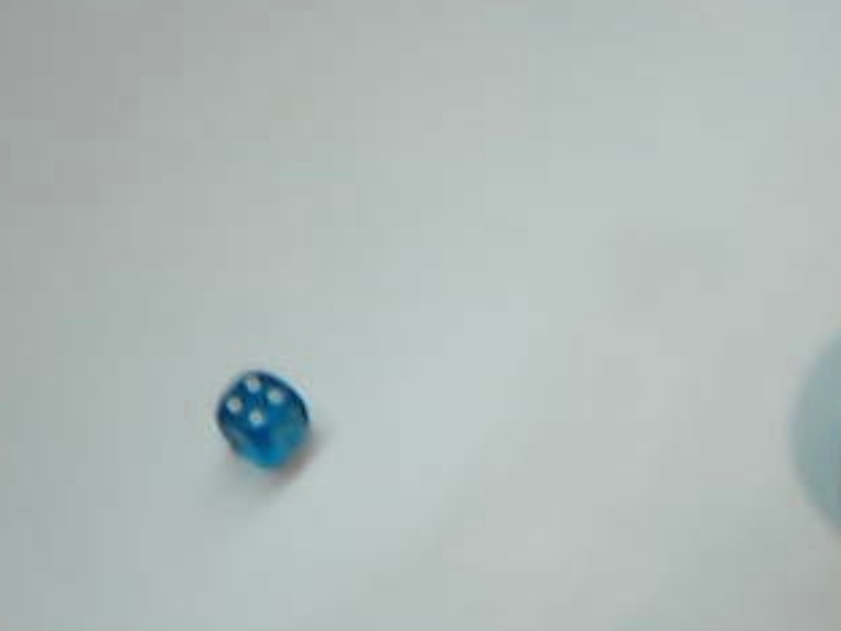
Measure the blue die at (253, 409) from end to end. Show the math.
True size ≈ 1.5 cm
Endpoints: (230, 386), (295, 451)
Size in pixels = √((295 - 230)² + (451 - 386)²) = 92 px
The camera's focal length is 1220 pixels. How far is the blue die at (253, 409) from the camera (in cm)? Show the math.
Depth = focal length · true size / size in pixels = 1220 · 1.5 / 92 = 19.9 cm
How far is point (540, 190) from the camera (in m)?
0.24
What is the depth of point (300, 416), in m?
0.21
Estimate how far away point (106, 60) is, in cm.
27.4
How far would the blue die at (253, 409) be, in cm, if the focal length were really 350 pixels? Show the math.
Depth = focal length · true size / size in pixels = 350 · 1.5 / 92 = 5.7 cm
